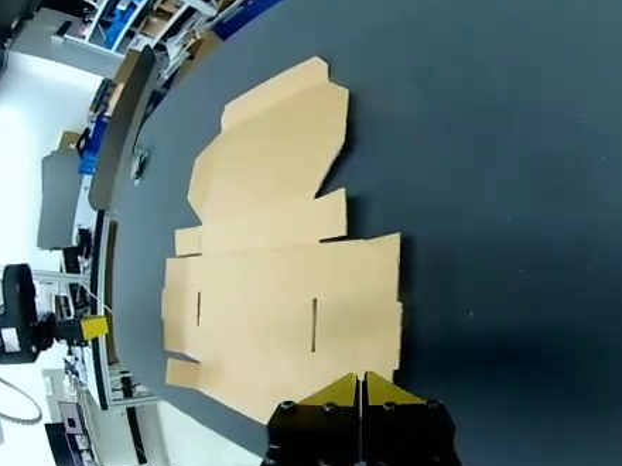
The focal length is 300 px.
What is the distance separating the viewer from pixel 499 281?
0.158m

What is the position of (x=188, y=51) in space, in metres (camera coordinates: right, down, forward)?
(-1.057, -1.493, 1.965)

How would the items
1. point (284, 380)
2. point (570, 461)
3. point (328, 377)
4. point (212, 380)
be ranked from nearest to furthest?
point (570, 461)
point (328, 377)
point (284, 380)
point (212, 380)

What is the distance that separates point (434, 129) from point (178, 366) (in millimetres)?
387

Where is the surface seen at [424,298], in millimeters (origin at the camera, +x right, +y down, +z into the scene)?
(77, 44, 188)

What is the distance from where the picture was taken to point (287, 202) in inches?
11.27

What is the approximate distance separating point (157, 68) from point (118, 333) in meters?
2.261

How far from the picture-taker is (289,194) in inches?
11.32

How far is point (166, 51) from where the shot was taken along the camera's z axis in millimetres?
2845

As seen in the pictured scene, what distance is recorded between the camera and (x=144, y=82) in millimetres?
1859

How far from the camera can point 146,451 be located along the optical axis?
7.891 feet

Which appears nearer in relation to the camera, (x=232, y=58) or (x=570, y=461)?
(x=570, y=461)

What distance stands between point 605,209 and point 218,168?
1.366ft

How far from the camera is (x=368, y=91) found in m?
0.257

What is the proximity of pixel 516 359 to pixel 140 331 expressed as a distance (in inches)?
24.13

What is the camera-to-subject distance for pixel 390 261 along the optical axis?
19.6 centimetres

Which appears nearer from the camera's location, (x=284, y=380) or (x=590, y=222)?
(x=590, y=222)
